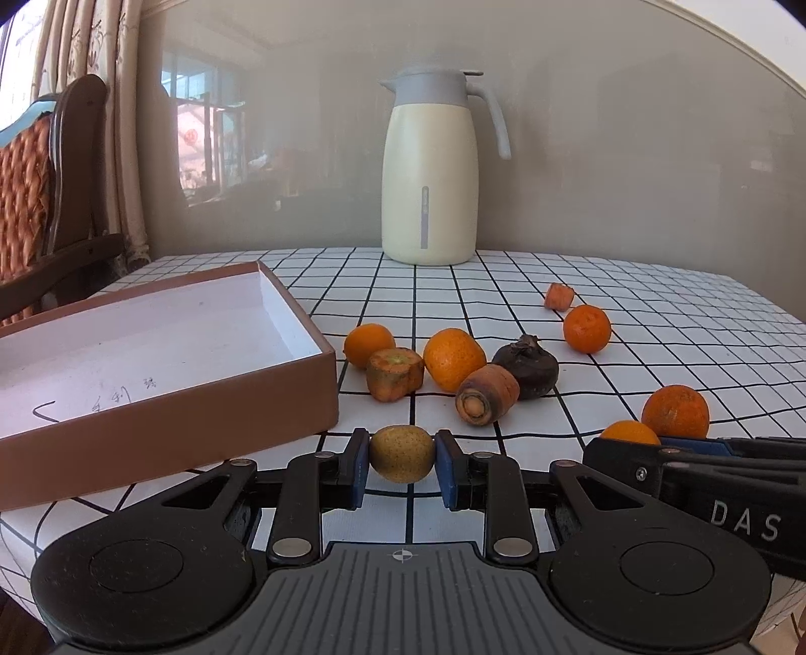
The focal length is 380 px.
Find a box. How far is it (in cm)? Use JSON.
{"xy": [165, 363], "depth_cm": 24.9}
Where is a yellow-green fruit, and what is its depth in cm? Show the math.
Position in the image: (402, 452)
Edge pixels: (402, 425), (402, 483)
Span in pixels = 483 − 425 = 58 px
Real span ≈ 2.2 cm
Depth = focal length × real span ÷ span in pixels = 380 × 2.2 ÷ 58 = 14.4 cm
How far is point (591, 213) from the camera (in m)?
0.559
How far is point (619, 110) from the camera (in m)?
0.470
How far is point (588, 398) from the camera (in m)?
0.222
